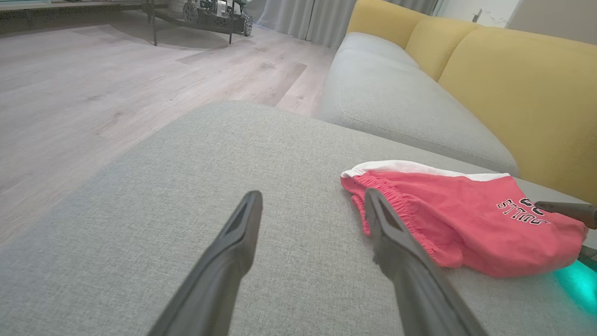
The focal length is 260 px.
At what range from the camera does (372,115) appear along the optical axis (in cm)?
64.8

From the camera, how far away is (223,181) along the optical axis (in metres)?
0.30

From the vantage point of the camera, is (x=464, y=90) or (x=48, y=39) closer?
(x=464, y=90)

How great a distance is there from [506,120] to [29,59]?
2002 millimetres

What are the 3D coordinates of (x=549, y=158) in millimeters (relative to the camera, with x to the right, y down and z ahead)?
(643, -23, 613)

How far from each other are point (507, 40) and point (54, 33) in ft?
7.57

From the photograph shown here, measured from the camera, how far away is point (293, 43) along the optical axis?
2.65 m

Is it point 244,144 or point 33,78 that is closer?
point 244,144

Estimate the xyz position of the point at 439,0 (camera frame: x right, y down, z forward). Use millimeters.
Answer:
(1438, -1713, 2448)

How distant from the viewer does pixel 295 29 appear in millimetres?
2930

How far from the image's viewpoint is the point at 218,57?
1753 millimetres

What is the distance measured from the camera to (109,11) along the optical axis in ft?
6.82

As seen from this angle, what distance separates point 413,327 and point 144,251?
0.23 meters

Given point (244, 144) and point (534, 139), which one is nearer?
point (244, 144)

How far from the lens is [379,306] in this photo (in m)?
0.22

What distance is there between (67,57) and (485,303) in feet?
5.95

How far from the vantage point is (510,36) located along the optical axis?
0.91 m

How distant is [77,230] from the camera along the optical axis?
232 millimetres

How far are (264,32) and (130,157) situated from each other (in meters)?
2.86

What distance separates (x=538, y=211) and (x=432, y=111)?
1.576 ft

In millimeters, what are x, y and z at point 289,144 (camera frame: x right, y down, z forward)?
(-13, -36, 389)

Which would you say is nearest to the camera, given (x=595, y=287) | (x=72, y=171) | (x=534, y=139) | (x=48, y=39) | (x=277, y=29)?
(x=595, y=287)

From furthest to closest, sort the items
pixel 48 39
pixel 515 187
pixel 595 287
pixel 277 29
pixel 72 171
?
pixel 277 29, pixel 48 39, pixel 72 171, pixel 515 187, pixel 595 287
